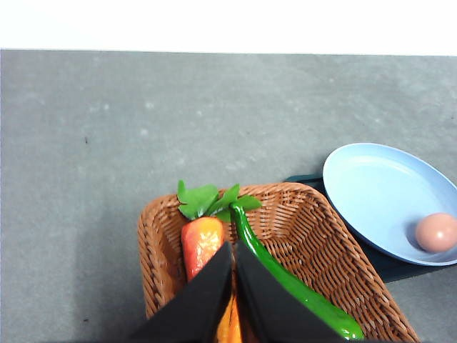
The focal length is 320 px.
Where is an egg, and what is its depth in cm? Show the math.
Position in the image: (437, 230)
Endpoints: (436, 213), (436, 251)
Apparent size = 251 - 213 = 38 px
Actual size ≈ 4.7 cm
Depth = focal length · actual size / apparent size = 320 · 4.7 / 38 = 39.6 cm
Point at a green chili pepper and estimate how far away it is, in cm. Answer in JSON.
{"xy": [330, 314], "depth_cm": 28.3}
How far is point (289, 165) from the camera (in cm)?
48.3
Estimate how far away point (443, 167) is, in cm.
54.7
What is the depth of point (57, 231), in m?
0.34
